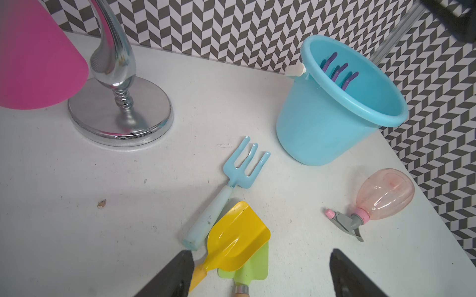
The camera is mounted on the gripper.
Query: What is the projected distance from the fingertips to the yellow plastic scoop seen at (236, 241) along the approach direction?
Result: roughly 0.112 m
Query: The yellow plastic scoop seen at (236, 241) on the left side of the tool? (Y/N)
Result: Y
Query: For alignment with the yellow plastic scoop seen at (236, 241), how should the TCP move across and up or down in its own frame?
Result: 0.020 m left, 0.138 m down
